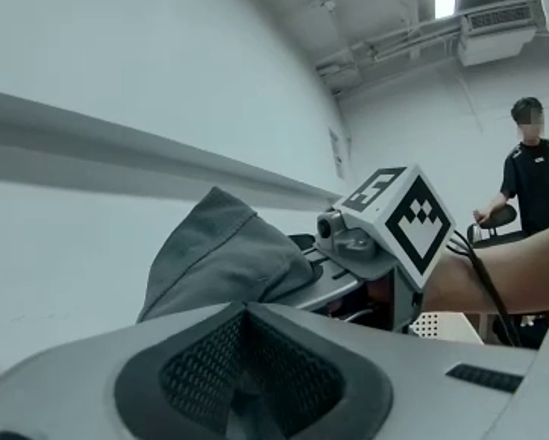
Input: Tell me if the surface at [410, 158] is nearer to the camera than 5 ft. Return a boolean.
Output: False
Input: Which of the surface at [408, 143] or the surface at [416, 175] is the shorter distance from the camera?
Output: The surface at [416, 175]
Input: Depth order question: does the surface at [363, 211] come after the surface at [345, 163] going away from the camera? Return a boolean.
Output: False
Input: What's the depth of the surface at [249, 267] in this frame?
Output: Roughly 0.5 ft
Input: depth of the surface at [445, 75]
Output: Roughly 8.0 ft
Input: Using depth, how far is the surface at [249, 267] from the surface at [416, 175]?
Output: Roughly 0.5 ft
